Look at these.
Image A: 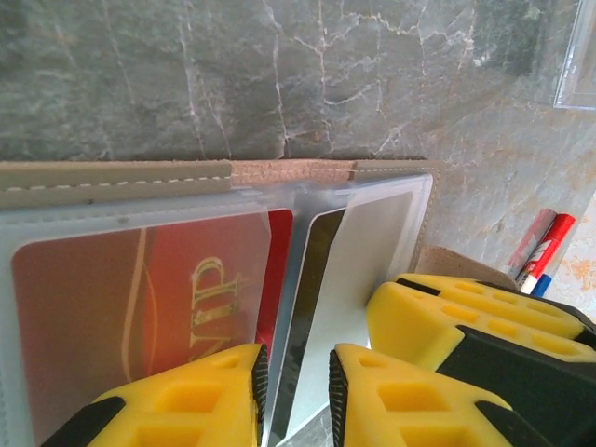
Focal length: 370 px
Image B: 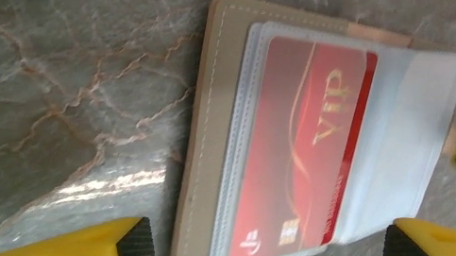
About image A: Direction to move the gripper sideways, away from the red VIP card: right.
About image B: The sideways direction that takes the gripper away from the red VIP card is left.
